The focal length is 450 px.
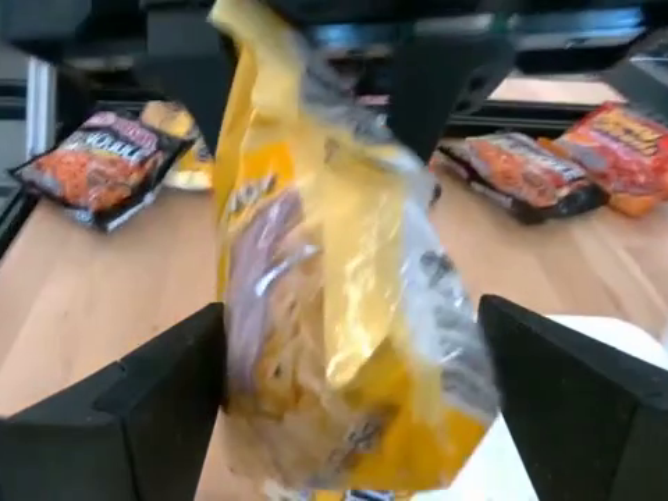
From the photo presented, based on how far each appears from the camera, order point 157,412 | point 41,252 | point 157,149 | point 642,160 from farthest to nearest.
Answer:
point 642,160, point 157,149, point 41,252, point 157,412

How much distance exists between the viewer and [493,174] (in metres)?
0.463

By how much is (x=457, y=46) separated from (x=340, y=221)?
0.229 ft

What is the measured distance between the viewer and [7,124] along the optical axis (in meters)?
0.500

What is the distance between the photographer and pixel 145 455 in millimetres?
63

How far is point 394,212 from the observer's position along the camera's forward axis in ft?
0.273

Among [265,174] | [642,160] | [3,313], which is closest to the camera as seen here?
[265,174]

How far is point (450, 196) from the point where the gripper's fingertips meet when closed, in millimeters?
394

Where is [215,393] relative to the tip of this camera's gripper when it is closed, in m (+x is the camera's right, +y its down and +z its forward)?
(-0.028, 0.012, -0.018)

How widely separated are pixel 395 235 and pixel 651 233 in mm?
493

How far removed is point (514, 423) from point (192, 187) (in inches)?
15.54

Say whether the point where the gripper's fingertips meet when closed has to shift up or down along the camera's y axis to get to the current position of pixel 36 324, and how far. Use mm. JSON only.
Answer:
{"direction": "down", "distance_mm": 37}

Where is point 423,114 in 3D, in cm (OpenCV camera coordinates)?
(2.5, -3.8, 12.7)

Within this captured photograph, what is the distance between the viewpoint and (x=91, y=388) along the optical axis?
6.4cm

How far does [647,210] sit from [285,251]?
0.515m

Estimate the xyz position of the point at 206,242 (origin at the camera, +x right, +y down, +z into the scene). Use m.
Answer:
(-0.113, -0.007, 0.395)

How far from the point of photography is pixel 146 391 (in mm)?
63

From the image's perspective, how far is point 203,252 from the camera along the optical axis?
38.6 centimetres

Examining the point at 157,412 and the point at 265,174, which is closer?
the point at 157,412

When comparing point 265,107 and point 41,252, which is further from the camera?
point 41,252

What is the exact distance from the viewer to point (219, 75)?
0.128 metres

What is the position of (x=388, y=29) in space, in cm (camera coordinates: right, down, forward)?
(1.5, -6.0, 12.3)

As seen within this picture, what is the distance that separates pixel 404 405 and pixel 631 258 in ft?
1.477

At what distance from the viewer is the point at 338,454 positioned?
0.078 m

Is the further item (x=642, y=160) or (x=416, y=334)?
(x=642, y=160)

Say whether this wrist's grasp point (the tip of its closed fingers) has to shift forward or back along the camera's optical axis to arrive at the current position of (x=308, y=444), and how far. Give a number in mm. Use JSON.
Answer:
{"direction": "back", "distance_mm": 30}
